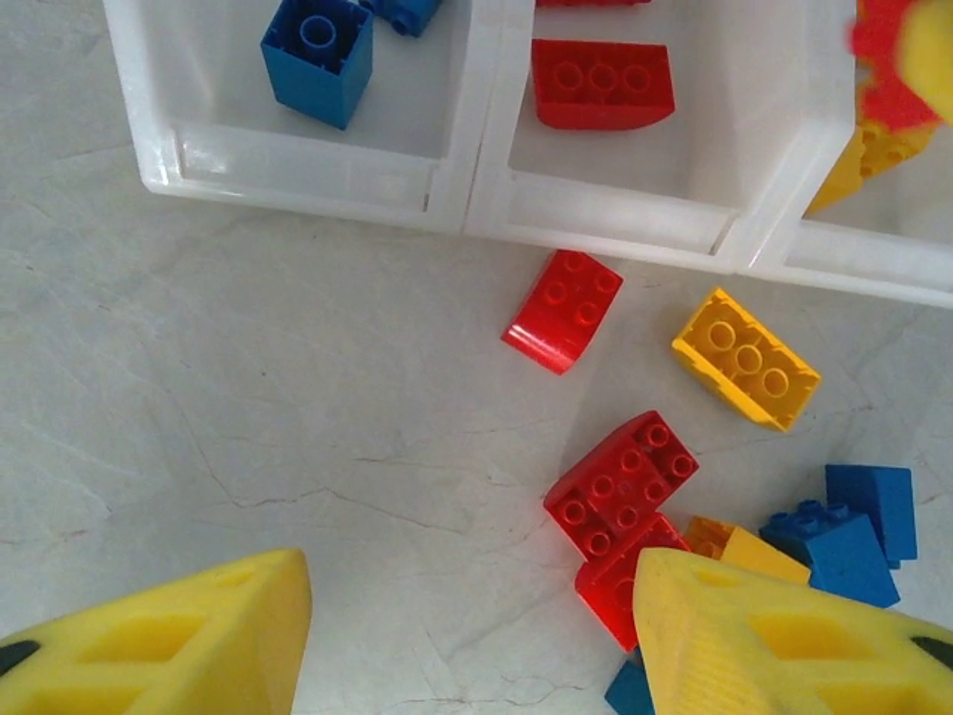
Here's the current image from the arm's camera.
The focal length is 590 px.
Q1. On which side of the yellow brick at <725, 349> does the gripper appear in the picture, right or left?
A. left
B. right
A1. A

Q2. Picture-wise, does getting the small blue brick at <831, 539> to the yellow brick at <725, 349> require moving it down or up?
A. up
B. down
A2. A

Q3. State whether the fingertips appear to the right or left of the small blue brick at <831, 539> in the image.
A. right
B. left
A3. B

